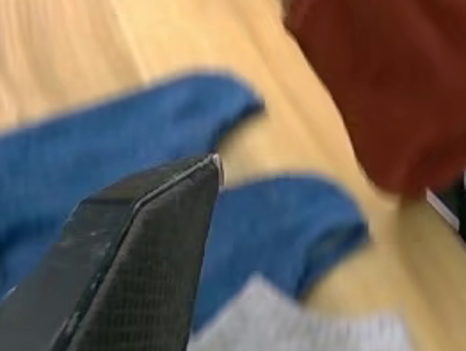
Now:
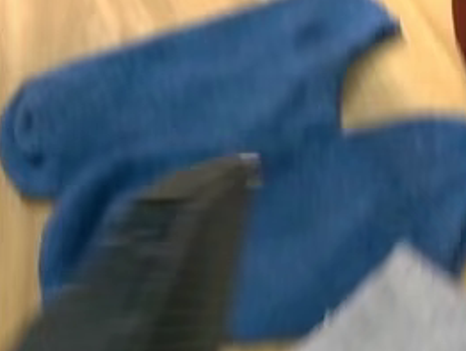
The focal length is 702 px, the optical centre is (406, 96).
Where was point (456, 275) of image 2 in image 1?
[299, 300]
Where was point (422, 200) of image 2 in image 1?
[274, 241]
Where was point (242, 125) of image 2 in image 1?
hidden
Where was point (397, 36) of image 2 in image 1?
[262, 111]
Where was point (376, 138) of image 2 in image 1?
[238, 194]
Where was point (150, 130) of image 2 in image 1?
[41, 197]
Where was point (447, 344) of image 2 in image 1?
out of view
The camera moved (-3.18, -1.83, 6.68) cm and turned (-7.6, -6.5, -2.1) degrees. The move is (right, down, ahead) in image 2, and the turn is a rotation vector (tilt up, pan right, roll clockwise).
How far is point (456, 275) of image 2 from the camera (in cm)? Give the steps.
Same point in image 1: (299, 300)
Lens distortion: small
Without the rotation = (299, 300) rotated by (7.6, 6.5, 2.1) degrees = (376, 198)
Disparity in x = 376 - 456 = -80 px
Pixels from centre = 376 - 406 = -30 px
Depth = (focal length * move right - pixels from centre * move ahead) / disparity = (702 * (-3.18) - (-30) * 6.68) / (-80) = (-2232.36 - (-200.4)) / (-80) = -2031.96 / (-80) = 25.4 cm
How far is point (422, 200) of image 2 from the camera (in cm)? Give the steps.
Same point in image 1: (274, 241)
Lens distortion: small
Without the rotation = (274, 241) rotated by (7.6, 6.5, 2.1) degrees = (353, 141)
Disparity in x = 353 - 422 = -69 px
Pixels from centre = 353 - 406 = -53 px
Depth = (focal length * move right - pixels from centre * move ahead) / disparity = (702 * (-3.18) - (-53) * 6.68) / (-69) = (-2232.36 - (-354.04)) / (-69) = -1878.32 / (-69) = 27.2 cm
